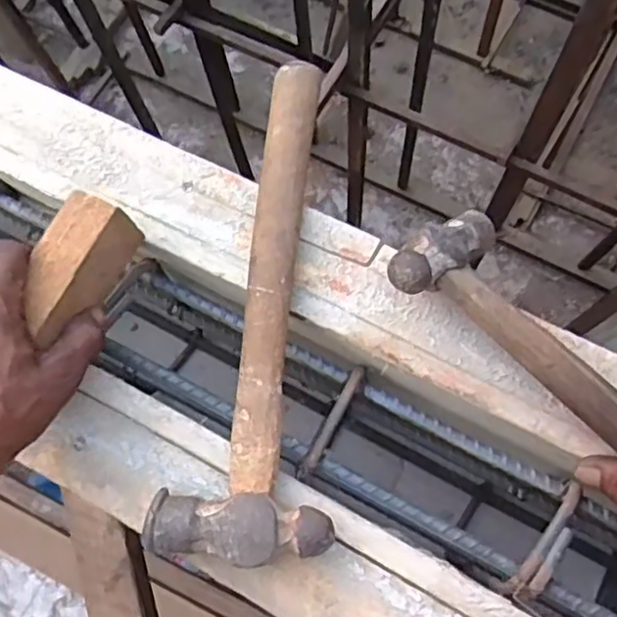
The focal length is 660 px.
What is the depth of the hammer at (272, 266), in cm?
42.5
